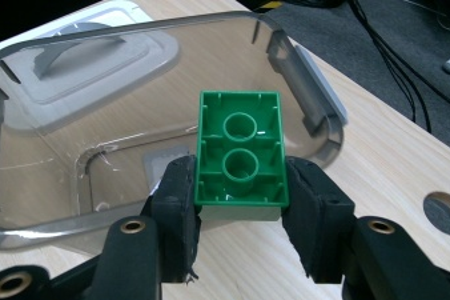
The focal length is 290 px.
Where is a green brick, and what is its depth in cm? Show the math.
Location: (240, 150)
Edges: (197, 149), (284, 149)
Span in pixels = 284 - 197 = 87 px
Actual span ≈ 2.8 cm
Distance from the camera = focal length × actual span / span in pixels = 290 × 2.8 / 87 = 9.3 cm
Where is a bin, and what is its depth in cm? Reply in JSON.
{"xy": [15, 200], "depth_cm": 19.7}
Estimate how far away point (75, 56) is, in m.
0.235
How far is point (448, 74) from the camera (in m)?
1.346
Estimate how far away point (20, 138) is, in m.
0.228
